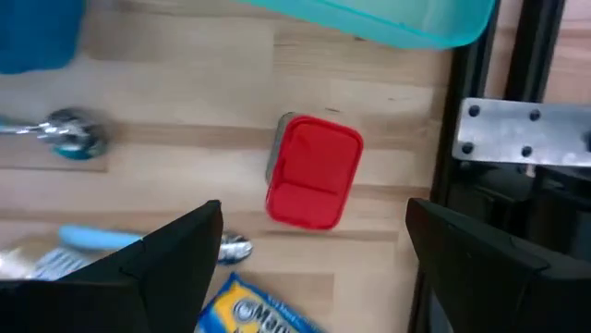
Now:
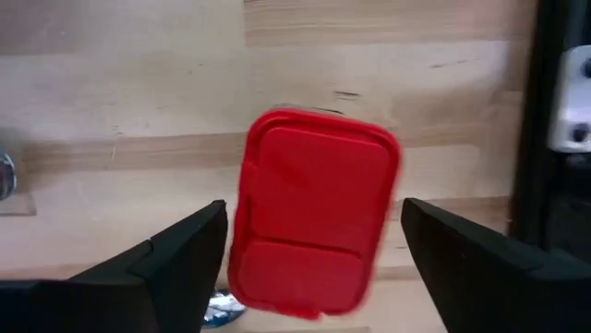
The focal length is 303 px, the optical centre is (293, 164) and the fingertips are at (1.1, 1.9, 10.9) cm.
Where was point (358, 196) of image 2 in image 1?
[340, 163]
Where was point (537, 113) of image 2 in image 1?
[448, 134]
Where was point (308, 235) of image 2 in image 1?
[312, 182]
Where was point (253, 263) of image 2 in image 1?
[281, 195]
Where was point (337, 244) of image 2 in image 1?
[326, 188]
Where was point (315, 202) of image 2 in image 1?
[318, 164]
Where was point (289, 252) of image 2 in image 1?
[301, 191]
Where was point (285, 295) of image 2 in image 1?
[296, 215]
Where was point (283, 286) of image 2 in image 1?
[295, 209]
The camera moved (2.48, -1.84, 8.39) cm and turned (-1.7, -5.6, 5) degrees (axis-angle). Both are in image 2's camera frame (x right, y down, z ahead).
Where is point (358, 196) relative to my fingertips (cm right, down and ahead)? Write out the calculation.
Same point in image 1: (340, 163)
Lens distortion: small
With the camera's turn undone = (340, 163) rotated by (1.7, 5.6, -5) degrees = (370, 148)
Shift in y = 148 - 196 = -48 px
Pixels from centre = 148 - 164 = -16 px
Depth = (focal length * move down - pixels from centre * move ahead) / shift = (303 * (-1.84) - (-16) * 8.39) / (-48) = (-557.52 - (-134.24)) / (-48) = -423.28 / (-48) = 8.8 cm
Right of the camera = (x - centre x) * depth / focal length = (358 - 293) * 8.8 / 303 = 1.9 cm
Down from the camera = (y - centre y) * depth / focal length = (196 - 164) * 8.8 / 303 = 0.9 cm
Offset = (right, down, depth) - fingertips = (1.9, 0.9, 8.8) - (1.1, 1.9, 10.9) = (0.8, -1.0, -2.1) cm
Between the fingers? maybe
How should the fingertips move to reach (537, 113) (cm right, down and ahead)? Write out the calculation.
Same point in image 1: (448, 134)
Lens distortion: small
With the camera's turn undone = (448, 134) rotated by (1.7, 5.6, -5) degrees = (484, 107)
Shift in x = 484 - 537 = -53 px
Pixels from centre = 484 - 293 = 191 px
Depth = (focal length * move right - pixels from centre * move ahead) / shift = (303 * 2.48 - 191 * 8.39) / (-53) = (751.44 - 1602.49) / (-53) = -851.05 / (-53) = 16.1 cm
Right of the camera: about 13.2 cm
Down from the camera: about -2.7 cm
Offset = (right, down, depth) - fingertips = (13.2, -2.7, 16.1) - (1.1, 1.9, 10.9) = (12.1, -4.6, 5.2) cm
Between the fingers? no
